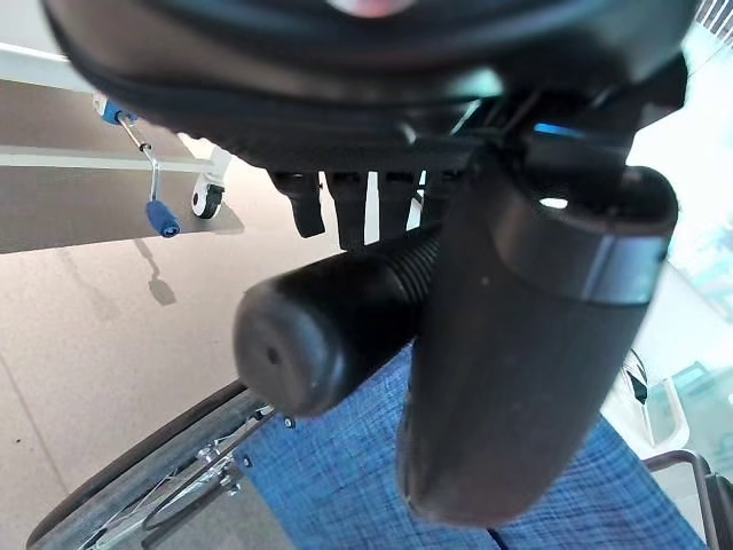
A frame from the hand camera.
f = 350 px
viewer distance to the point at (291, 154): 8 centimetres.
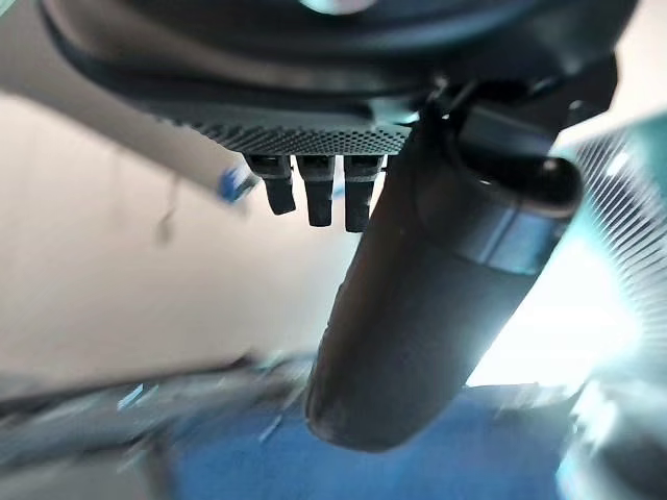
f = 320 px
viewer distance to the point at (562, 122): 5 centimetres.
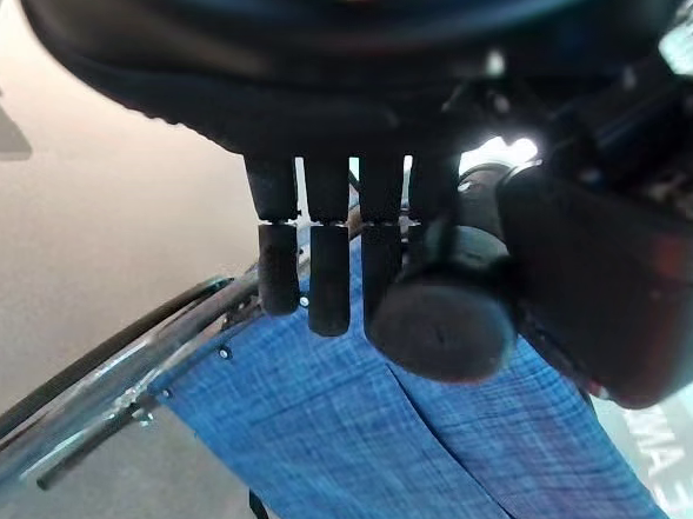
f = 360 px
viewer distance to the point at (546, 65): 5 centimetres.
